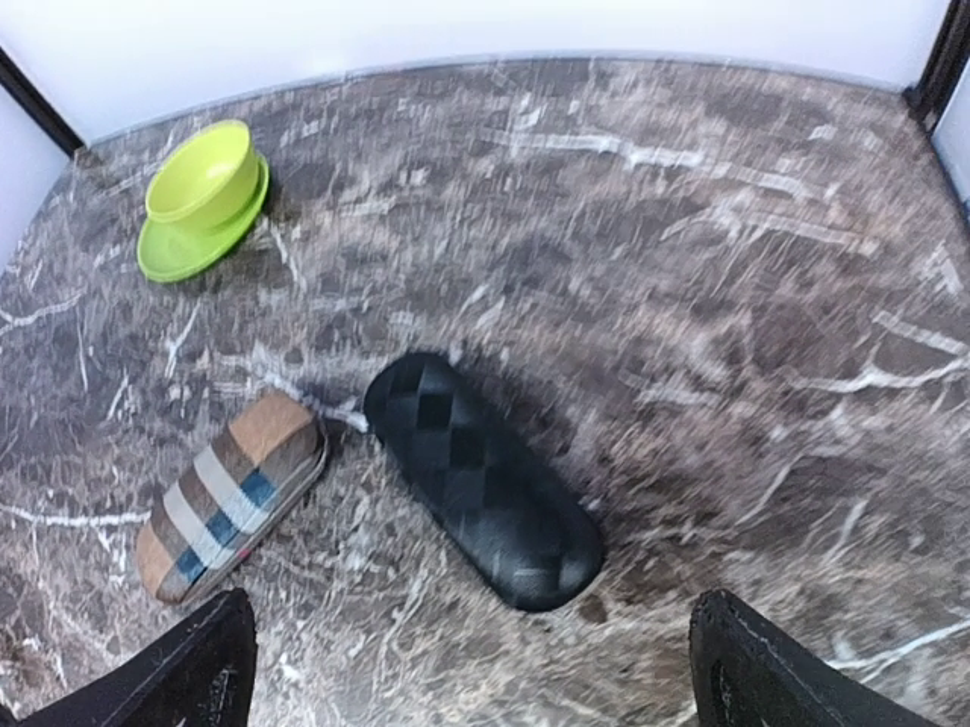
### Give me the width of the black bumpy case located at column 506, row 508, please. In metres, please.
around 0.058 metres

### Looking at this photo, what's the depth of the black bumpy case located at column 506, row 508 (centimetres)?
around 23.4 centimetres

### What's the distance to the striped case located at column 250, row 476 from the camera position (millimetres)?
around 269 millimetres

